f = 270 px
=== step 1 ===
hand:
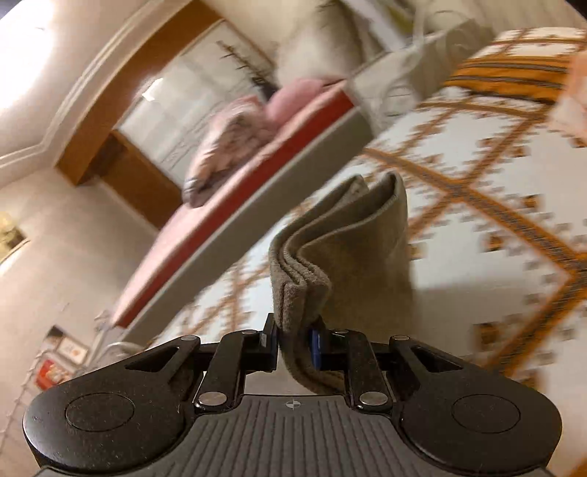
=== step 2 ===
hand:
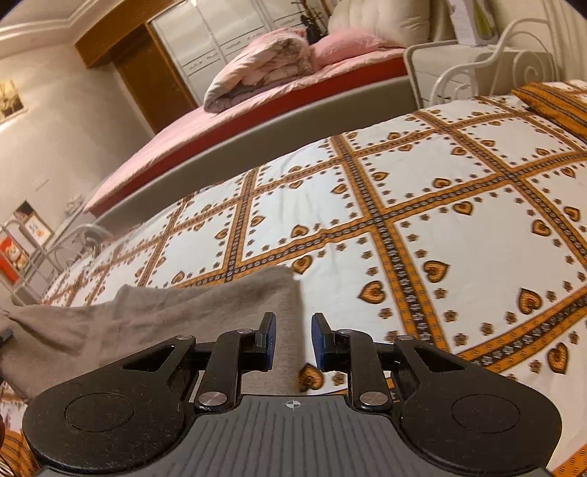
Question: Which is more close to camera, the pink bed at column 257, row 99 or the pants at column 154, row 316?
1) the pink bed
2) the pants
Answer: 2

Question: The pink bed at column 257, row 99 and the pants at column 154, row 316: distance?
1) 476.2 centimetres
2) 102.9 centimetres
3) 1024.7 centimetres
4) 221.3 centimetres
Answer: 2

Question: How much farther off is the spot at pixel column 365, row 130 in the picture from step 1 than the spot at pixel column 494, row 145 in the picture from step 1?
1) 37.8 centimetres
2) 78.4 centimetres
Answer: 2

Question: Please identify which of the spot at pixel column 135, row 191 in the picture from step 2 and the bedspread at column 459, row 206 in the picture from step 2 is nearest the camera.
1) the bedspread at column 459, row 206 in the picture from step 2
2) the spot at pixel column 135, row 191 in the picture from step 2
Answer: 1

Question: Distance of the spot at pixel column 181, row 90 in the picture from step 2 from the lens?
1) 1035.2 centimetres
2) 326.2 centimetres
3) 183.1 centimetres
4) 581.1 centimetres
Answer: 2

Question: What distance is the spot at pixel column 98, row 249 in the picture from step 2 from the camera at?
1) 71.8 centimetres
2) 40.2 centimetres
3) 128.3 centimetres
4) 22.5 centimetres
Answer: 1

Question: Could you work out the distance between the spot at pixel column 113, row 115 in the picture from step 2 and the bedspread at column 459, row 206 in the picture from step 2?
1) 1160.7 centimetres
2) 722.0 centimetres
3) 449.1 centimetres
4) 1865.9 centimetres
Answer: 3

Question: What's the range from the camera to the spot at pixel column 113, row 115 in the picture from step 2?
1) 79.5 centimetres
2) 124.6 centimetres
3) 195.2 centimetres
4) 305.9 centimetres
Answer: 4

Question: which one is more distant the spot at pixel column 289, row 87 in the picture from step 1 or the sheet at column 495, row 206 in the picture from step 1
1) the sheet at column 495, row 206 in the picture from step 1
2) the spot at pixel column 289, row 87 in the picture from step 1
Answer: 2

